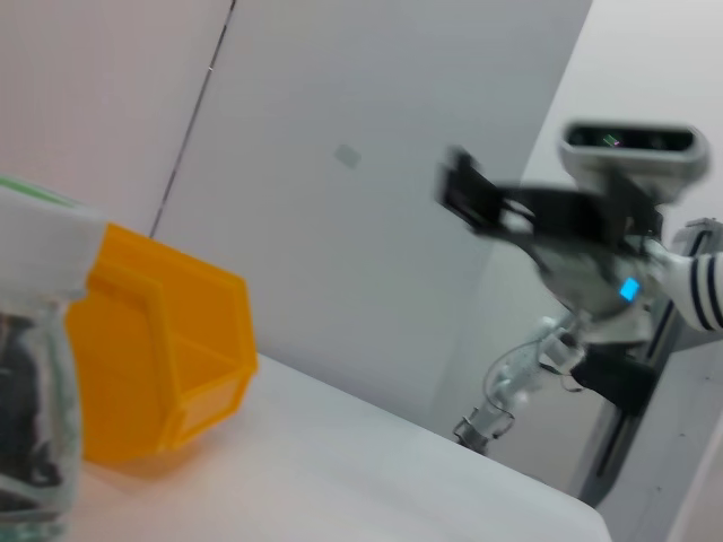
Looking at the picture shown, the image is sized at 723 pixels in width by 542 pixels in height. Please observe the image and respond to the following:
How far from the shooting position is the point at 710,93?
231.1cm

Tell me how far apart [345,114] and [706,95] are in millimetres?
1947

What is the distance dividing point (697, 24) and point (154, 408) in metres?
2.463

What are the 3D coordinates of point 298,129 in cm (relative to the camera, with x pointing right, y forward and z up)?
(-6.6, 83.2, 17.5)

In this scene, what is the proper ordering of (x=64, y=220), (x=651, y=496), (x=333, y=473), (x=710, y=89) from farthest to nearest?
(x=710, y=89) > (x=651, y=496) > (x=333, y=473) > (x=64, y=220)

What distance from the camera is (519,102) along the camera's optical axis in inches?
30.93

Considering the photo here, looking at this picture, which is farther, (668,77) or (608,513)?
(668,77)

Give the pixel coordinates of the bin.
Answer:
(171, 351)

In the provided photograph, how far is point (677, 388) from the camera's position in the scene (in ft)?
6.093

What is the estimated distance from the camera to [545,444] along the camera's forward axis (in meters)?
2.442

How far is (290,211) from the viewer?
0.839m

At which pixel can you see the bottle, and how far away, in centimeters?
(34,374), 14.4 centimeters

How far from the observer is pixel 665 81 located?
7.639 feet

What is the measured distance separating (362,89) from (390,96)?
0.114 feet

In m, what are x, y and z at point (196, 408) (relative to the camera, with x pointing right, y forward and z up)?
(-0.098, 0.429, -0.084)

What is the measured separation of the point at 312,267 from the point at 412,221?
134 millimetres

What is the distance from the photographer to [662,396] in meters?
1.867

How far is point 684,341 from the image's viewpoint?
1855 millimetres

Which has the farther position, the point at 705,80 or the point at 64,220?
the point at 705,80
